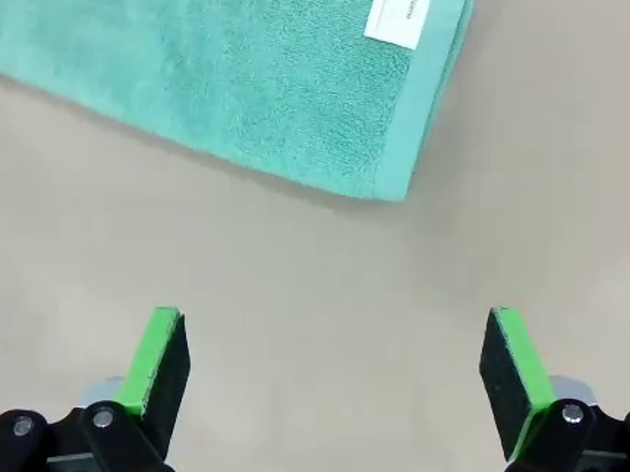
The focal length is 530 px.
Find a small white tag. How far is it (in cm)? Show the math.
Position in the image: (396, 19)
Edges: (371, 9), (423, 24)
Size in pixels = √((423 - 371)² + (24 - 9)²) = 54 px
Actual size ≈ 3.2 cm
Distance from the camera = focal length × actual size / size in pixels = 530 × 3.2 / 54 = 31.4 cm
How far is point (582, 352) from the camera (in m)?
0.327
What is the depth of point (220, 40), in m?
0.308
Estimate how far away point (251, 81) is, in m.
0.311
